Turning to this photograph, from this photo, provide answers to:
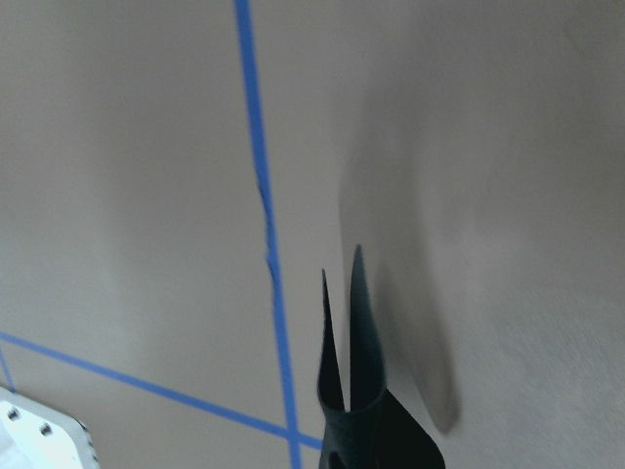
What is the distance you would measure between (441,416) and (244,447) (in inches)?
7.06

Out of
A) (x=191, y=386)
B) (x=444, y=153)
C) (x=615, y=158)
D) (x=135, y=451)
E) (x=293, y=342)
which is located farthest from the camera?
(x=135, y=451)

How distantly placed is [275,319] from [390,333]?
82 millimetres

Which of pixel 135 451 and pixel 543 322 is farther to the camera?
pixel 135 451

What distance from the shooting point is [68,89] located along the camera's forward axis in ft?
1.090

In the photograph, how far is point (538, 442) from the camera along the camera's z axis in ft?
0.815

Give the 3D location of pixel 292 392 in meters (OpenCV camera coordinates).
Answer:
(-0.015, 0.115, 0.326)

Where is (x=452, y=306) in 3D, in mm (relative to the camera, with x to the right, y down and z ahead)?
(77, 40, 247)

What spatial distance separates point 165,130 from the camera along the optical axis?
0.301m

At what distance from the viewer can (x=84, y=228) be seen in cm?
37.6

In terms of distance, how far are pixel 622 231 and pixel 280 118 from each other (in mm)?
178

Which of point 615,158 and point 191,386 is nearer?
point 615,158

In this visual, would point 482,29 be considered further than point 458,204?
No

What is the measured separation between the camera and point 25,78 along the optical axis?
1.151 ft

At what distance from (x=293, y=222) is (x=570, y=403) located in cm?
18.0

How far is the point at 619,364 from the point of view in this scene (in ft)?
0.709

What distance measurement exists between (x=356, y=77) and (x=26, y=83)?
0.915ft

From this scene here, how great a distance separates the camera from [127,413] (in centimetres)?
44.3

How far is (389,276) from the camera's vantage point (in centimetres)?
25.9

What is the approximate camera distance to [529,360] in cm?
23.6

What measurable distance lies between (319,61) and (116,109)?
6.41 inches

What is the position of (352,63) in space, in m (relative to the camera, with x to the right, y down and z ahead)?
(0.020, -0.085, 0.228)

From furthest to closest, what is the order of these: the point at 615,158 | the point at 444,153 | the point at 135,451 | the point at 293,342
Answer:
1. the point at 135,451
2. the point at 293,342
3. the point at 444,153
4. the point at 615,158
